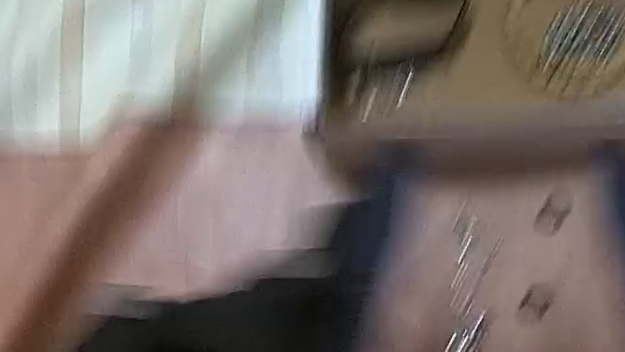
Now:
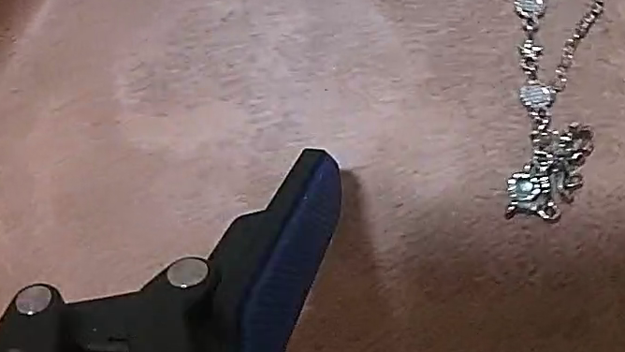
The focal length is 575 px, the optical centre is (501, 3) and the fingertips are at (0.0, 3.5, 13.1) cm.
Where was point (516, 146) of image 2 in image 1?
[448, 327]
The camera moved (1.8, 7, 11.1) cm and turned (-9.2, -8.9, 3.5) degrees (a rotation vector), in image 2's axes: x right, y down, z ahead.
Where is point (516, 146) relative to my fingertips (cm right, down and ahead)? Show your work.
Match in image 1: (448, 327)
Lens distortion: too large to triangulate
Depth by eye ≈ 13.2 cm
Right of the camera = (x - centre x) * depth / focal length = (516 - 501) * 13.2 / 575 = 0.3 cm
Down from the camera = (y - centre y) * depth / focal length = (146 - 3) * 13.2 / 575 = 3.3 cm
From the fingertips = (right, down, depth) - fingertips = (0.3, 3.3, 13.2) - (0.0, 3.5, 13.1) = (0.3, -0.2, 0.1) cm
Between the fingers? yes
